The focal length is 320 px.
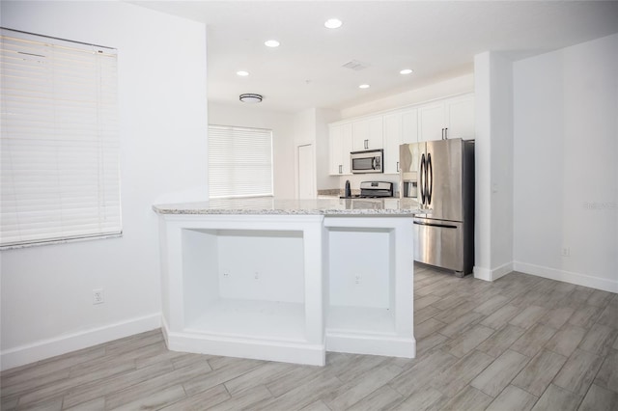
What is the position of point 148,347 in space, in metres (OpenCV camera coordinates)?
(-1.21, 1.07, 2.43)

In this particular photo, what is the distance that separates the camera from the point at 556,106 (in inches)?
148

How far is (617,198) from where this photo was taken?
11.1 feet

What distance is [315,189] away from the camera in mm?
6449

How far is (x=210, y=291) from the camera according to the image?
2.71 meters

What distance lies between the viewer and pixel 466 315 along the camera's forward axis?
289cm

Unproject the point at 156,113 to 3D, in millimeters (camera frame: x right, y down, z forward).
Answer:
(-1278, -775, 2707)

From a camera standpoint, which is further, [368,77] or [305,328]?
[368,77]

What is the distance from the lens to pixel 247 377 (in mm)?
2027

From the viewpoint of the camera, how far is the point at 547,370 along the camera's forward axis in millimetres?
2053

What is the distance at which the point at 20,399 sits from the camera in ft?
6.12

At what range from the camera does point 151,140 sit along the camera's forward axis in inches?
106

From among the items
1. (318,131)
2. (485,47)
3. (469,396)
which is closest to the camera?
(469,396)

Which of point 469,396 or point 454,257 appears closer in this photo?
point 469,396

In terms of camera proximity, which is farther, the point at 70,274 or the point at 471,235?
the point at 471,235

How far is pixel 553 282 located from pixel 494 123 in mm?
1994

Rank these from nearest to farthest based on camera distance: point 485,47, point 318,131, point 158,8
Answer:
point 158,8, point 485,47, point 318,131

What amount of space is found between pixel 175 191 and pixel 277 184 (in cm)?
396

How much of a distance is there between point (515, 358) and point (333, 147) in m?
4.85

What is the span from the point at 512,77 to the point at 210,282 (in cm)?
433

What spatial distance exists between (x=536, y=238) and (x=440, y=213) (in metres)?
1.21

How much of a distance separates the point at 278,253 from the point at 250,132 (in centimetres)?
425

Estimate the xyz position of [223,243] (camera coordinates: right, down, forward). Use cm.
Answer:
(-74, 33, 280)
